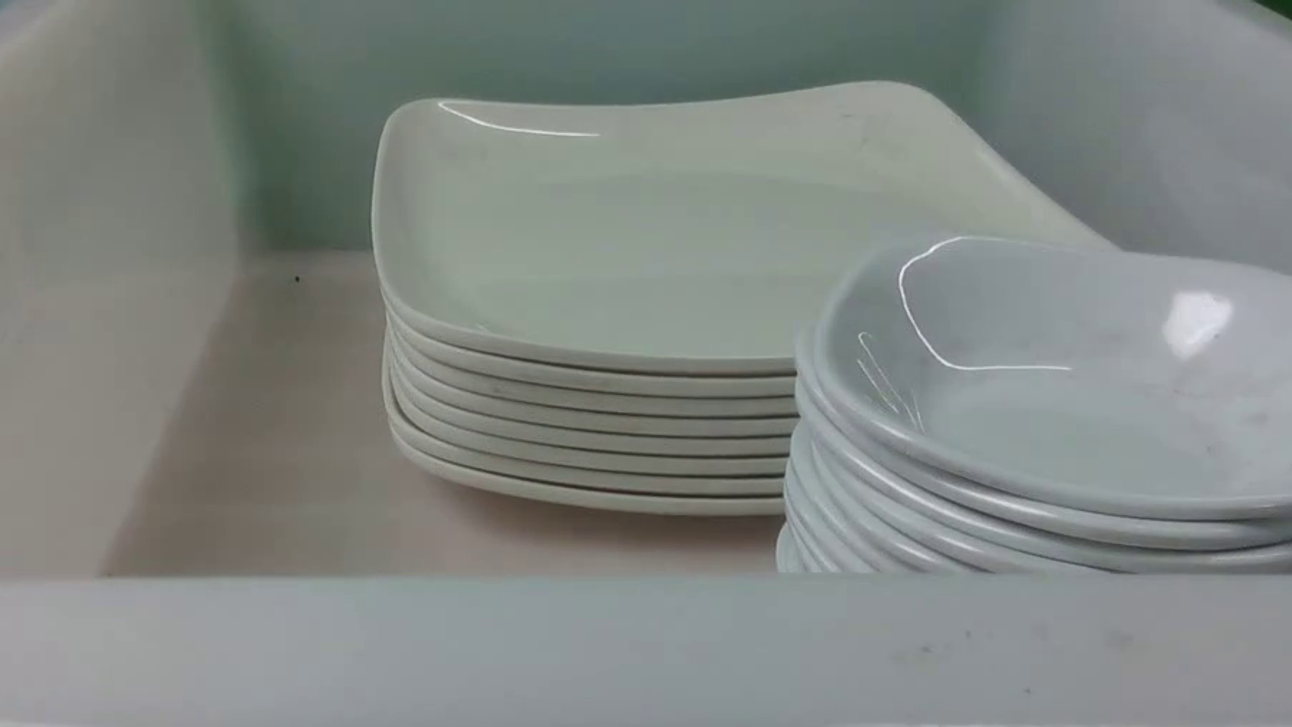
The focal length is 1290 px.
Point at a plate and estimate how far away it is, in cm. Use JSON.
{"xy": [613, 238], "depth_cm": 51.5}
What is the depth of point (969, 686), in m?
0.135
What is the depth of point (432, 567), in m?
0.400
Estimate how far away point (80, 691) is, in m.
0.136
